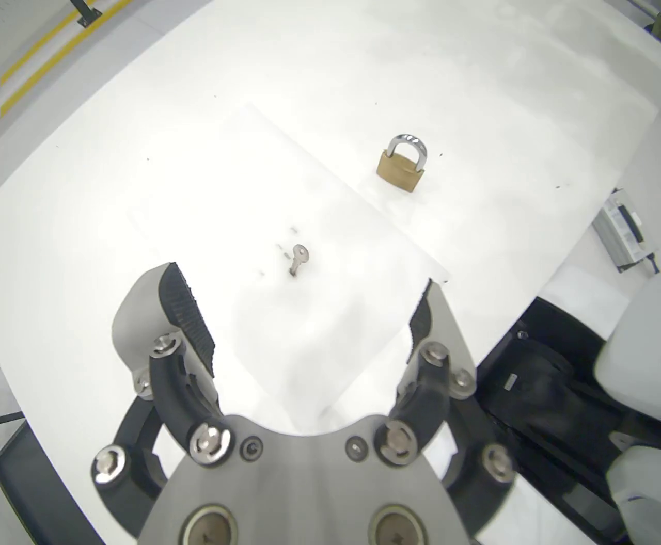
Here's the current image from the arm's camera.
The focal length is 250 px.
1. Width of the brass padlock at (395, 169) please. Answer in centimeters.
Roughly 4.2 centimeters.
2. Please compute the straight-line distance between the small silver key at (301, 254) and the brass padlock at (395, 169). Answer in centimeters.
Roughly 12.6 centimeters in a straight line.
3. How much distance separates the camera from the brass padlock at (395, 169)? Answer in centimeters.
I'd estimate 24.2 centimeters.
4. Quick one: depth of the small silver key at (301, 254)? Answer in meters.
0.249 meters, roughly.
